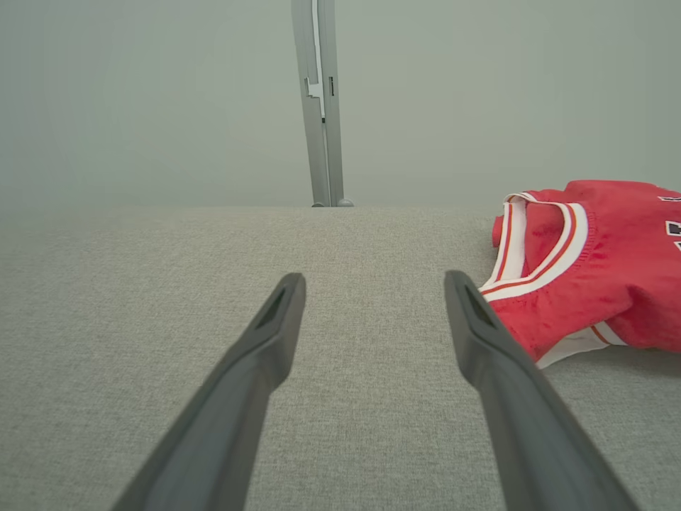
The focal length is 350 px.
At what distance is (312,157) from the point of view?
688 millimetres

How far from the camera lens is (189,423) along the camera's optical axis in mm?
65

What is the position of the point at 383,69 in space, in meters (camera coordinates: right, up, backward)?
(0.074, 0.321, -0.597)

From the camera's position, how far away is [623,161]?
627 millimetres

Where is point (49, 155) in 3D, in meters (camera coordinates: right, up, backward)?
(-0.614, 0.212, -0.746)

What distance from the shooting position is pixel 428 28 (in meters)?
0.55

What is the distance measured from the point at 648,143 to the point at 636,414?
64.6 centimetres

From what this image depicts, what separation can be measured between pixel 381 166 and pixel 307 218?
328mm

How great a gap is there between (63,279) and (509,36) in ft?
2.27

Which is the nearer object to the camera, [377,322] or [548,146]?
[377,322]

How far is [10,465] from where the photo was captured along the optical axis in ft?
0.64

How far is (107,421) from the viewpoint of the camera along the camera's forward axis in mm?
215

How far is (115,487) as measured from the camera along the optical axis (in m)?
0.18

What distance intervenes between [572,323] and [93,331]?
13.37 inches

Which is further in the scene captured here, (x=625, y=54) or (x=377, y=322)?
(x=625, y=54)

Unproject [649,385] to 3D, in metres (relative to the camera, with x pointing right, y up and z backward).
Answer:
(0.201, -0.085, -0.210)

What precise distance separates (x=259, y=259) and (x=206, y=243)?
0.08 metres

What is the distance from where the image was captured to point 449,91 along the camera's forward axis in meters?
0.60

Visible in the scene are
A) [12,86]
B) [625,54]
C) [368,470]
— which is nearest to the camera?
[368,470]

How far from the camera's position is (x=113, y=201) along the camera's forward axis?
2.561 feet

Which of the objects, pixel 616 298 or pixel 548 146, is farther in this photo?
pixel 548 146

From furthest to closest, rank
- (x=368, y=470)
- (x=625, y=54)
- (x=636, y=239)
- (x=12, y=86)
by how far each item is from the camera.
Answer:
(x=12, y=86), (x=625, y=54), (x=636, y=239), (x=368, y=470)

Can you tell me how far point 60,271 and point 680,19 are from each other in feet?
3.04
